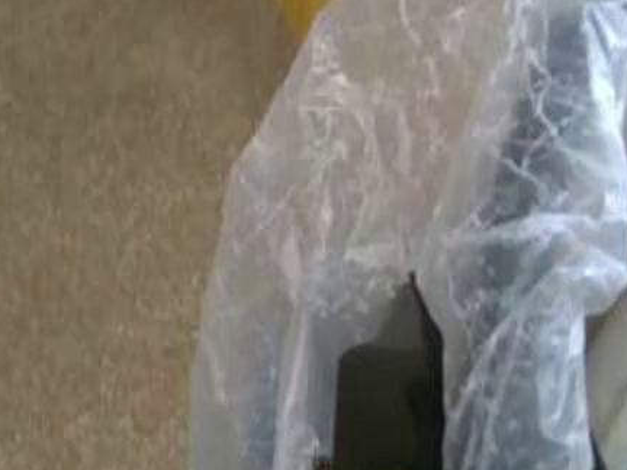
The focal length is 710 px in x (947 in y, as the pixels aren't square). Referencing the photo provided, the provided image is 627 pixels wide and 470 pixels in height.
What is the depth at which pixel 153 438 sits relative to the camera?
0.42 metres

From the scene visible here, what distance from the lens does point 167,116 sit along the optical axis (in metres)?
0.58

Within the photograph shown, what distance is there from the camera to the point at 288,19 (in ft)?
2.24

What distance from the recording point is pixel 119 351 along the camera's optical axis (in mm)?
450

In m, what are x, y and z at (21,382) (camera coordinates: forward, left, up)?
(0.426, 0.171, -0.066)

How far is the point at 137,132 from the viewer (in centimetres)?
56.4

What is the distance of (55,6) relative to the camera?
0.63 meters

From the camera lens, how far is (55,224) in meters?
0.50

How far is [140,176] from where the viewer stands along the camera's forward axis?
1.767ft

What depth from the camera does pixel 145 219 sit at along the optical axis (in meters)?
0.52

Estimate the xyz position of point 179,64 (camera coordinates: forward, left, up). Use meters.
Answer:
(0.620, 0.111, 0.105)

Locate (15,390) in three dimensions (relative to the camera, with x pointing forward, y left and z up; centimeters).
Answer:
(42.3, 17.3, -6.9)

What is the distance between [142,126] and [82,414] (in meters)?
0.20
